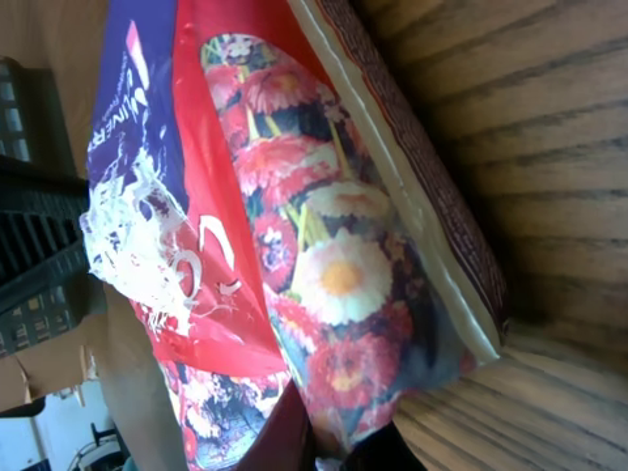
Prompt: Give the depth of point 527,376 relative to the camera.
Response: 9.6 cm

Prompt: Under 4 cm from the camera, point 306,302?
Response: no

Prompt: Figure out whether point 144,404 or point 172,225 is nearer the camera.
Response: point 172,225

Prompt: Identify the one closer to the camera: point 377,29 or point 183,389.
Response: point 377,29

